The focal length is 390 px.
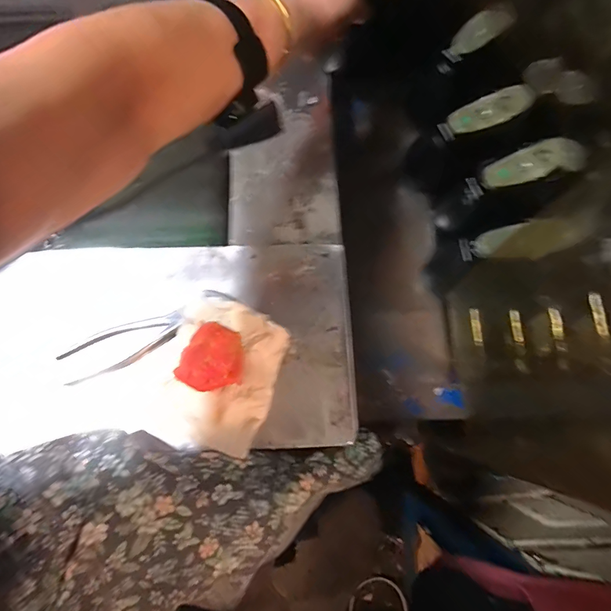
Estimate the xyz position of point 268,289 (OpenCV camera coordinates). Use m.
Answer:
(-0.042, -0.018, 0.435)

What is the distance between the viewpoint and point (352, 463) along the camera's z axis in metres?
0.41

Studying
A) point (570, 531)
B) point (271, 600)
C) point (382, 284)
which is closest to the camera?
point (382, 284)

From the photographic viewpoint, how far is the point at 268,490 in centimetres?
34.8

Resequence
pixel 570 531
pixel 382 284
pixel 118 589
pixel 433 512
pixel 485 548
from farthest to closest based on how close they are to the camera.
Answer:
1. pixel 433 512
2. pixel 485 548
3. pixel 570 531
4. pixel 382 284
5. pixel 118 589

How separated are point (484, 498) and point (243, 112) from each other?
77.4cm

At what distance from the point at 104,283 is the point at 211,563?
300mm

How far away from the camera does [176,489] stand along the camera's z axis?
12.82 inches

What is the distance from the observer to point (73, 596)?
32.2cm

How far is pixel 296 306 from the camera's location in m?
0.43

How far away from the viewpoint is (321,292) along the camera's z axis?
43.6 cm

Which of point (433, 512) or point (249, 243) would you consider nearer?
point (249, 243)

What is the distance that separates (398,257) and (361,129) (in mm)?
210

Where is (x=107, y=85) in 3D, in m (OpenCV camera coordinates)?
(-0.108, -0.120, 0.210)

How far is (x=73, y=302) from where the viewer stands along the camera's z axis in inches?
16.73

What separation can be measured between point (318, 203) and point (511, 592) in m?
0.51

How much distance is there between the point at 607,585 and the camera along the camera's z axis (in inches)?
16.91

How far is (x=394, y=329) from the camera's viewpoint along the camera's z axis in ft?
1.65

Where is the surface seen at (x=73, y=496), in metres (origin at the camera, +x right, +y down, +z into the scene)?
(-0.197, 0.162, 0.327)

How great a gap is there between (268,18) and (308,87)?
0.23 metres

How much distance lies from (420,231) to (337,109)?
0.21 metres

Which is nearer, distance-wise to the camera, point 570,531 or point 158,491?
point 158,491

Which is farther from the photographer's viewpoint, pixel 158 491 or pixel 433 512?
pixel 433 512
